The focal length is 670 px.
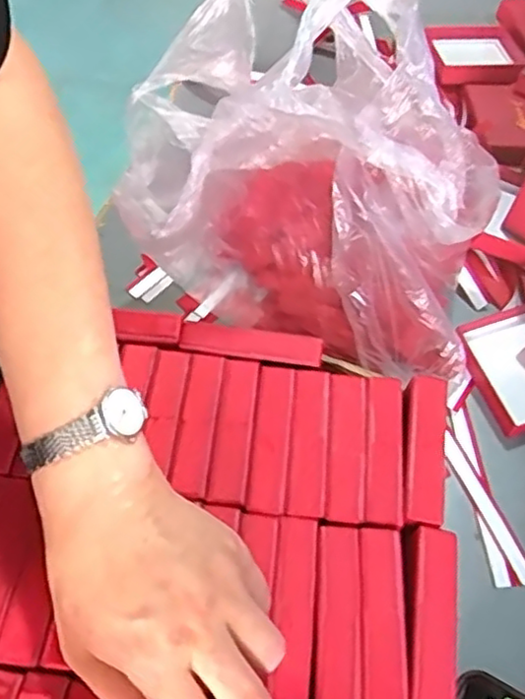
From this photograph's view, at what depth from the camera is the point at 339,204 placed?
0.420m

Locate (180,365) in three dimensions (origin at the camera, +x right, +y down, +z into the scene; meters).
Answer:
(-0.051, 0.010, 0.420)

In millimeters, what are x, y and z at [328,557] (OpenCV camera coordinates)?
(35, 111, 363)

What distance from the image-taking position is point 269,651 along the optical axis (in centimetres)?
29.9

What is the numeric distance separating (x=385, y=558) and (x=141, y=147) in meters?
0.293

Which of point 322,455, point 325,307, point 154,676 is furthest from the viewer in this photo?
point 325,307

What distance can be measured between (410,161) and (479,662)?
312mm

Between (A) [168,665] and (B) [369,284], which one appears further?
(B) [369,284]

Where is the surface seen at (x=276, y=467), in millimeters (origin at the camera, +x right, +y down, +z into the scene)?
(8, 67, 387)

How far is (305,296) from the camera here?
1.737 ft

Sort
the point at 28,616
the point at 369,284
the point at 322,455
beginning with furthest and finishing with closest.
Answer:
1. the point at 369,284
2. the point at 322,455
3. the point at 28,616

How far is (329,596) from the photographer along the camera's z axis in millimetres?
354

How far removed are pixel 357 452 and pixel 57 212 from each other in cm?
21.1

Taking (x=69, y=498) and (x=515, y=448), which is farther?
(x=515, y=448)

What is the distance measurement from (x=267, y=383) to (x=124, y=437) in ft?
0.405

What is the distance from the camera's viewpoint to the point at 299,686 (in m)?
0.332

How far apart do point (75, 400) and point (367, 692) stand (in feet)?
0.650

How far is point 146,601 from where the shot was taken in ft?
0.936

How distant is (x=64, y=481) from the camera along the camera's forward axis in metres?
0.303

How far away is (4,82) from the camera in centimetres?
29.1

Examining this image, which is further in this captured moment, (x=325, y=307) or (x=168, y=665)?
(x=325, y=307)

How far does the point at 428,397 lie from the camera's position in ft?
1.334

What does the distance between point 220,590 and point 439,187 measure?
0.255 metres
